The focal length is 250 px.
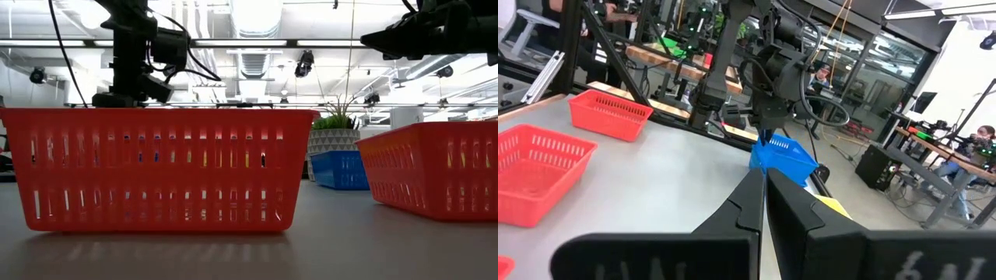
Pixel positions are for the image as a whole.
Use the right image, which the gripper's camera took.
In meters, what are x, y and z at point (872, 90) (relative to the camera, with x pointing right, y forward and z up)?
(2.283, 4.543, 0.861)

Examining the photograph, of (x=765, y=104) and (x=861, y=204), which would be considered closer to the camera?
(x=765, y=104)

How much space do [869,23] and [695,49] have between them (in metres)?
3.559

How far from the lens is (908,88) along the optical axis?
4.461 meters

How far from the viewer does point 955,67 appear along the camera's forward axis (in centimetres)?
361.9

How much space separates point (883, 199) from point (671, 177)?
3251 millimetres

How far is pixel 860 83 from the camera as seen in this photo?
450.8 centimetres

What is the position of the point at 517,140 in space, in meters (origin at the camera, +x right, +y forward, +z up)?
(-0.335, 0.369, -0.003)

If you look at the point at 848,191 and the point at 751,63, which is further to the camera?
the point at 848,191

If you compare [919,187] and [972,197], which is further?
[919,187]

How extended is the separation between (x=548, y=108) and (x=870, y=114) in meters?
4.951

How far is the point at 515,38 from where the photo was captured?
1.844 meters

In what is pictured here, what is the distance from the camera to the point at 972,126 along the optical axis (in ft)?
10.301

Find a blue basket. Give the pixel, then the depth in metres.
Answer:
(783, 160), 0.590 metres

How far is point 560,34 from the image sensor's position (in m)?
0.596

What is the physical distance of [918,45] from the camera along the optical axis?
168.42 inches

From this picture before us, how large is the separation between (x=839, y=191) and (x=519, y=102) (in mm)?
2813

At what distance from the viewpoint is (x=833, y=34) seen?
4.222 m
